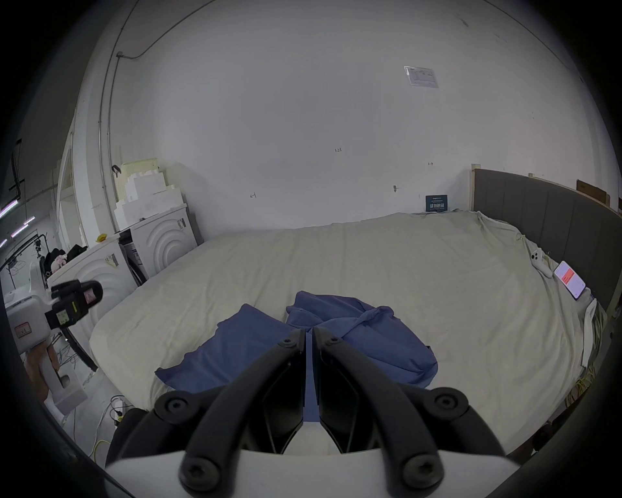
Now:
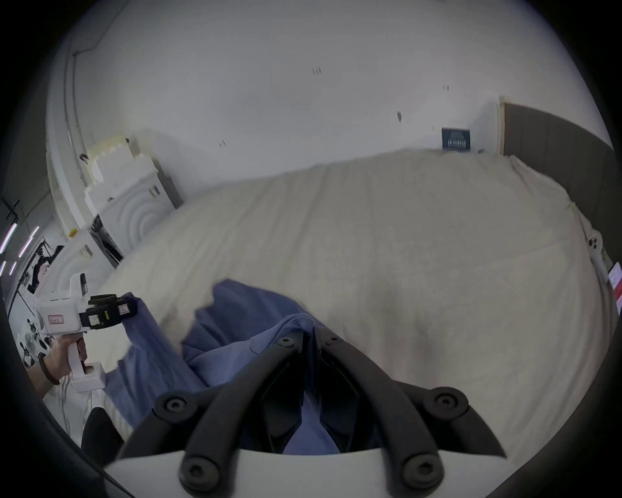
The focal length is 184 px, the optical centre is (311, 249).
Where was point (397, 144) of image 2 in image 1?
[392, 209]
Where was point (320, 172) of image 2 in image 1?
[338, 230]
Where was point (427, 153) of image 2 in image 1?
[414, 215]
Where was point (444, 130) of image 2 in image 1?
[427, 197]
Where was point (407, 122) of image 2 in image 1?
[399, 192]
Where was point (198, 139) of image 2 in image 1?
[230, 187]
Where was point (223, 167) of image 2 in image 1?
[250, 215]
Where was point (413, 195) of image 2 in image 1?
[406, 248]
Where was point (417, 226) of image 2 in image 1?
[410, 264]
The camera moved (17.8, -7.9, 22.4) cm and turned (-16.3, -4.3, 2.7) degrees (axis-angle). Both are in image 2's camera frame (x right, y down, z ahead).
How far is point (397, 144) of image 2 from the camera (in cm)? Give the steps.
Match in image 1: (392, 209)
Lens distortion: too large to triangulate
Estimated depth ~ 74.7 cm
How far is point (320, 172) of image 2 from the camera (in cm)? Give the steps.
Match in image 1: (338, 230)
Lens distortion: small
With the camera's turn undone = (338, 230) rotated by (16.3, 4.3, -2.7) degrees = (353, 171)
Parallax in x = 353 - 320 = 33 px
Pixels from centre = 353 - 311 = 42 px
Depth = (focal length * move right - pixels from centre * move ahead) / parallax = (184 * 17.8 - 42 * 22.4) / 33 = (3275.2 - 940.8) / 33 = 2334.4 / 33 = 70.7 cm
